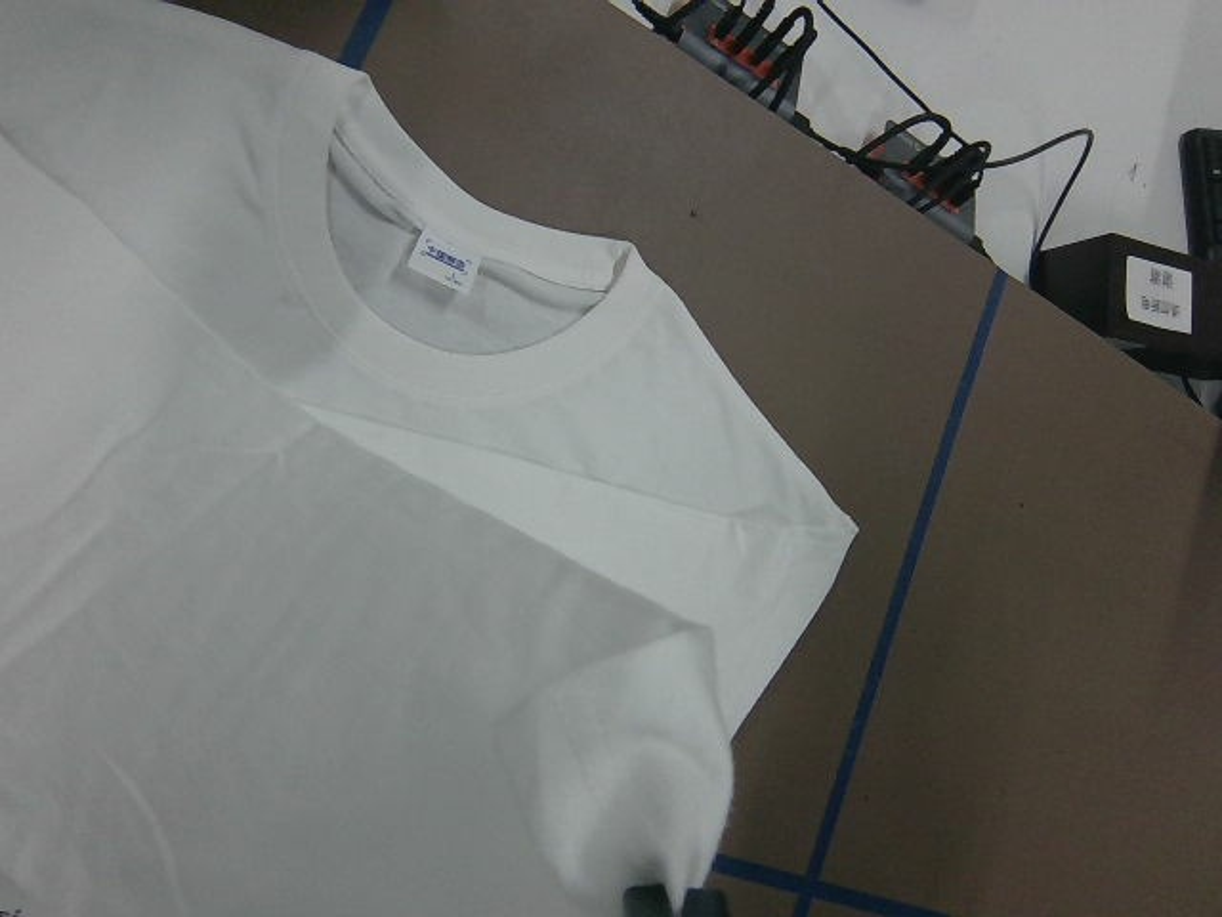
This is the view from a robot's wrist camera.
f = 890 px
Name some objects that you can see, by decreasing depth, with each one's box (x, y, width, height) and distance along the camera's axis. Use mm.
- black box: [1033, 233, 189, 145]; 694 mm
- power strip: [871, 132, 112, 120]; 643 mm
- power strip: [634, 0, 179, 122]; 563 mm

